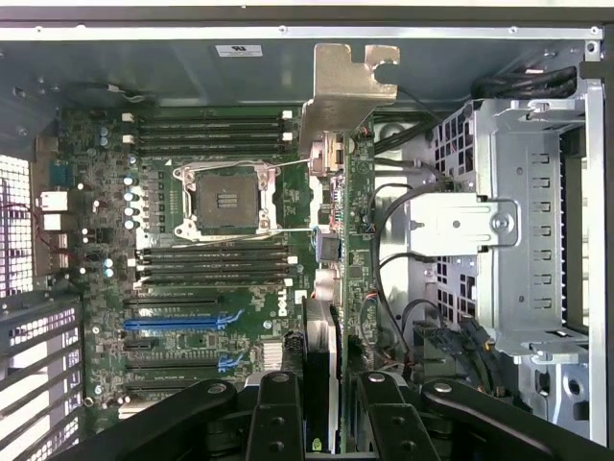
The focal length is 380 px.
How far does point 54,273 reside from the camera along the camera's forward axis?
0.344m

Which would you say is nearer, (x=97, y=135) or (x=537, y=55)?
(x=537, y=55)

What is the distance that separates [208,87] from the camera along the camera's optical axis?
0.322m

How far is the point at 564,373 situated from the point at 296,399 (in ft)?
0.858

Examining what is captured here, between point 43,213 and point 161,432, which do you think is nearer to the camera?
point 161,432

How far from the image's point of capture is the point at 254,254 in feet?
1.189

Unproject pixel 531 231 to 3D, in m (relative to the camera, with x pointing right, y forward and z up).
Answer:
(0.176, 0.294, 0.002)

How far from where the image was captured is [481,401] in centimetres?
9.3

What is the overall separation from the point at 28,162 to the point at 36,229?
5.7 centimetres

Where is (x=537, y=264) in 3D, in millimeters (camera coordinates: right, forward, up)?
(182, 295, -23)

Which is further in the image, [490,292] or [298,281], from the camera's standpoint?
[298,281]

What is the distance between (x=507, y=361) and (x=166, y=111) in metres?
0.367

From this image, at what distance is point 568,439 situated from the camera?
0.254 feet

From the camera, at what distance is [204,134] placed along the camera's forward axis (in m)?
0.361

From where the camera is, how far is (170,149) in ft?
1.181

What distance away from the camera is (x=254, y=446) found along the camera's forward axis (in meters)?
0.073

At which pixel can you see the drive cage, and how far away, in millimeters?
(536, 192), 294 millimeters

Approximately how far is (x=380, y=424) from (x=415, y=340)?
26.0 centimetres

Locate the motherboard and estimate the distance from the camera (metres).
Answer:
(106, 241), 0.359 metres
